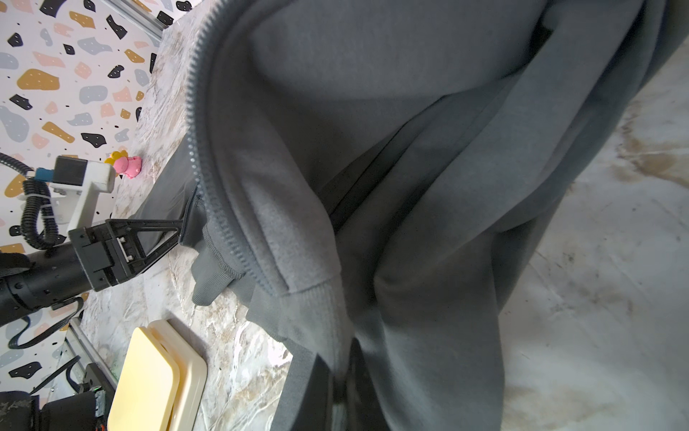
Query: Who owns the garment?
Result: The photo can't show who owns it.
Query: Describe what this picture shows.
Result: A grey zippered garment is held up by a gripper over a marbled surface, while another black robot arm reaches in from the left near its edge.
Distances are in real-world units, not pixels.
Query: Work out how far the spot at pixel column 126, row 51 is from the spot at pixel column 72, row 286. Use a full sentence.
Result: The 3D distance between the spot at pixel column 126, row 51 and the spot at pixel column 72, row 286 comes to 65.3 cm.
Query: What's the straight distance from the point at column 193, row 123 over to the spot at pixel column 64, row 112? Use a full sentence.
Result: Taking depth into account, the point at column 193, row 123 and the spot at pixel column 64, row 112 are 78.6 cm apart.
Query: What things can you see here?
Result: A grey garment with a zipper, a black robot arm with a gripper, black cables, a yellow and cream rectangular object, a small pink and yellow object, a marbled surface and a terrazzo-patterned backdrop.
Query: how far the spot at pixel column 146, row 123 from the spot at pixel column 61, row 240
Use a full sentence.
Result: The direct distance between the spot at pixel column 146, row 123 and the spot at pixel column 61, row 240 works out to 40.0 cm.
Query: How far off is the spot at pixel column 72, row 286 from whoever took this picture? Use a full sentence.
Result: Along the camera's viewing axis, the spot at pixel column 72, row 286 is 25.9 cm out.
